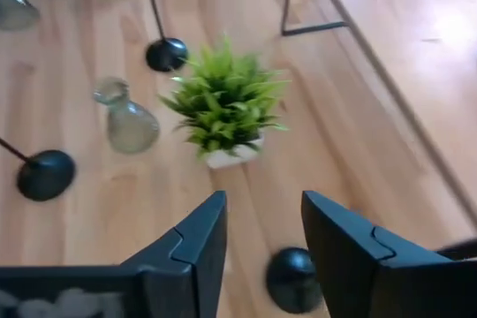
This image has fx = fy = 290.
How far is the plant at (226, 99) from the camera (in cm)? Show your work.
Real size: about 9.9 cm
Opposite edges: (193, 58), (257, 137)
Apparent size = sqrt((257 - 193)^2 + (137 - 58)^2) = 102 px
Distance from the camera = focal length * real size / apparent size = 290 * 9.9 / 102 = 28.1 cm
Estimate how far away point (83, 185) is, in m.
0.358
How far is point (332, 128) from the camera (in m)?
0.409
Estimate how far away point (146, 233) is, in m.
0.333
